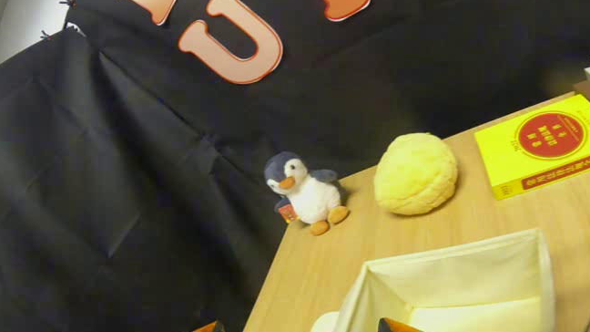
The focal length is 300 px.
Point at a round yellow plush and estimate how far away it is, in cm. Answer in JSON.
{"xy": [416, 174], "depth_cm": 48.2}
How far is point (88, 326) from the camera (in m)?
0.688
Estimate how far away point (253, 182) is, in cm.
112.2
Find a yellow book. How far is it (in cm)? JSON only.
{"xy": [546, 145], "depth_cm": 36.4}
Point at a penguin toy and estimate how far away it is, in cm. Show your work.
Location: (306, 192)
Endpoints: (263, 172), (348, 216)
Size in the image = √((348 − 263)² + (216 − 172)²) = 96 px
Physical size ≈ 23.0 cm
Depth = focal length × physical size / size in the image = 300 × 23.0 / 96 = 71.9 cm
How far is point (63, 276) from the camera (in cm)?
68.2
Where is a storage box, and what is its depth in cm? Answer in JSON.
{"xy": [456, 280], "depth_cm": 28.9}
